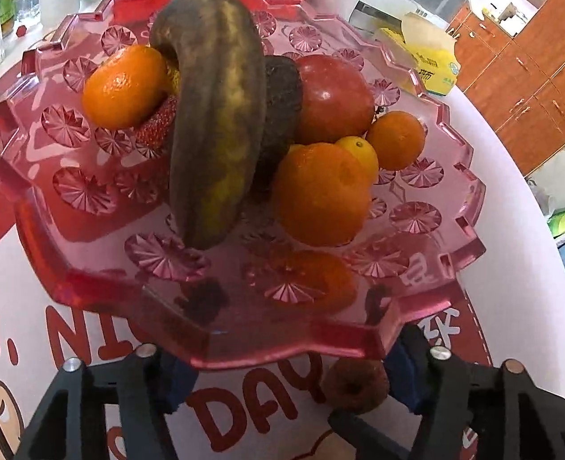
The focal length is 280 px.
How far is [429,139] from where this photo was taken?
0.168 m

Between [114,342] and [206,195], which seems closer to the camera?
[206,195]

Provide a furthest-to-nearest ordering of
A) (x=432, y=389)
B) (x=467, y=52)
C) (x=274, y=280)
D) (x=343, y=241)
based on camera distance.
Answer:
(x=467, y=52) → (x=343, y=241) → (x=274, y=280) → (x=432, y=389)

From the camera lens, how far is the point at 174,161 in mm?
76

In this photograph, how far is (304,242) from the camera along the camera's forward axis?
0.113m

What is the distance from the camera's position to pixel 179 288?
6.9 centimetres

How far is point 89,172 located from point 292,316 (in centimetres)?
9.8

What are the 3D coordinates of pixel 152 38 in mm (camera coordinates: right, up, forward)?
(-67, 97, 103)

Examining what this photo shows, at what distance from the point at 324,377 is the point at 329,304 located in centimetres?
7.0

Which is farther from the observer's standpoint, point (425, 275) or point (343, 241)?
point (343, 241)

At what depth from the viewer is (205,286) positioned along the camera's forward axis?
0.076m

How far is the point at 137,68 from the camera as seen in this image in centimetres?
9.5

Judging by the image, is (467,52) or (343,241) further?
(467,52)

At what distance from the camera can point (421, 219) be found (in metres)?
0.131

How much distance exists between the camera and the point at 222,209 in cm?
7.9

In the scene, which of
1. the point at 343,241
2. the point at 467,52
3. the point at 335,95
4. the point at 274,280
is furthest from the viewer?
the point at 467,52

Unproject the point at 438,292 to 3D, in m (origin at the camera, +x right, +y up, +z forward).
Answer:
(0.055, -0.022, 0.085)

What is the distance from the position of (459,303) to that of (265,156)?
0.613 ft

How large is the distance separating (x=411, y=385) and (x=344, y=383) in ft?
0.151

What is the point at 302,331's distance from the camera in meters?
0.066

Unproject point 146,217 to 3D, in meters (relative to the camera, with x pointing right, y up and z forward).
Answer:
(-0.053, 0.005, 0.098)

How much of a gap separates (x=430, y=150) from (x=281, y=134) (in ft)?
0.379

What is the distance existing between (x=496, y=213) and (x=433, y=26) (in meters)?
0.315
